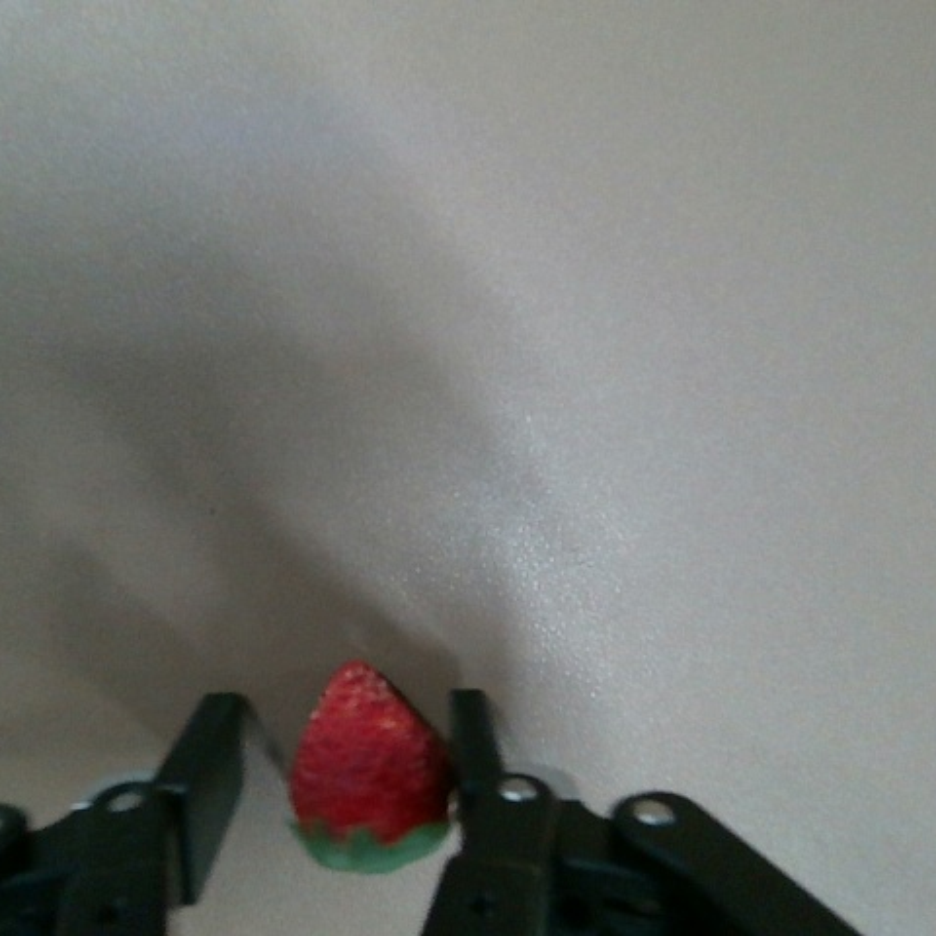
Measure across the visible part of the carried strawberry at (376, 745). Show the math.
Actual size ≈ 3.3 cm
Opposite edges: (360, 870), (385, 678)
Apparent size = √((385 - 360)² + (870 - 678)²) = 194 px
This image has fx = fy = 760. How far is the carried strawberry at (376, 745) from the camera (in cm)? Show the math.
Depth = focal length × actual size / apparent size = 760 × 3.3 / 194 = 12.9 cm
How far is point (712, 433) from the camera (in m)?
0.157
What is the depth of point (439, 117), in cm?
14.9
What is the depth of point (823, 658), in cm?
16.2
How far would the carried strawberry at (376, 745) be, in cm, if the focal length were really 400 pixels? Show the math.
Depth = focal length × actual size / apparent size = 400 × 3.3 / 194 = 6.8 cm
